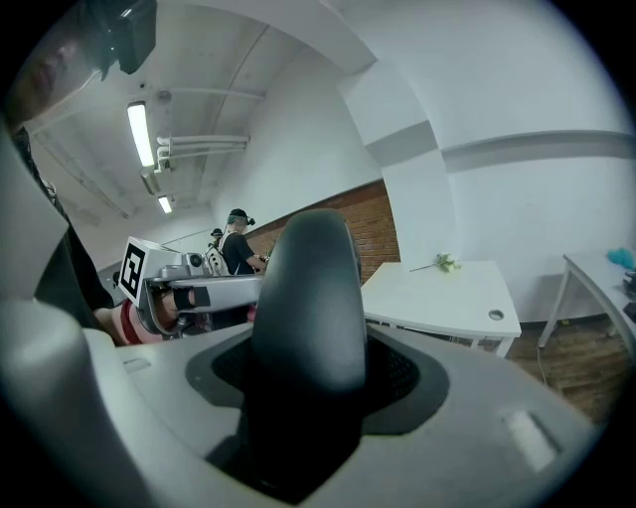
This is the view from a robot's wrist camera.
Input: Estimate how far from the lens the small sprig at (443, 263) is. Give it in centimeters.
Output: Approximately 75.2 centimeters.
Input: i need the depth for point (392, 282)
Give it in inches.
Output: The depth is 34.0 inches.
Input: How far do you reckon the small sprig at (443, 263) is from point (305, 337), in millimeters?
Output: 1051 millimeters
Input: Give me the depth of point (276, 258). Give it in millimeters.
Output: It's roughly 93 millimeters from the lens.
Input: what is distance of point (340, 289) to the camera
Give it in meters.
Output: 0.078 meters from the camera.
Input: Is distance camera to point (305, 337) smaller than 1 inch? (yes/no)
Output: no
